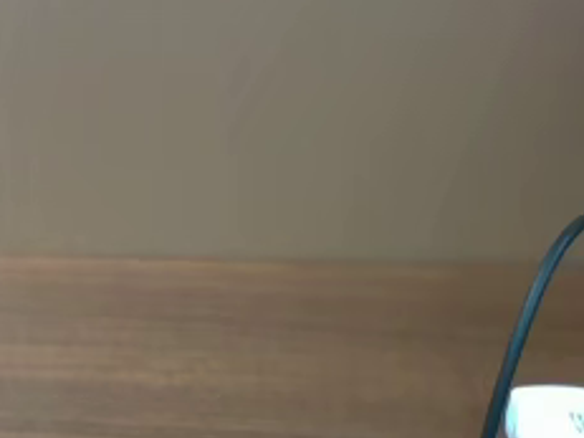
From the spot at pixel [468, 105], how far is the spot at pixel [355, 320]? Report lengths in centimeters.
I'd say 17.8 centimeters.
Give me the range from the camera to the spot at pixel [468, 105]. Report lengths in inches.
Roughly 23.9 inches.
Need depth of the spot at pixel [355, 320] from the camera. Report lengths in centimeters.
It's 55.4 centimeters away.
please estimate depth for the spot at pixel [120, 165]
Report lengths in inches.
Looks like 24.4 inches.
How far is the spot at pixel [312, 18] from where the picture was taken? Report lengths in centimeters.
58.3 centimeters from the camera.
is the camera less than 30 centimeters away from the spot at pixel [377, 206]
No
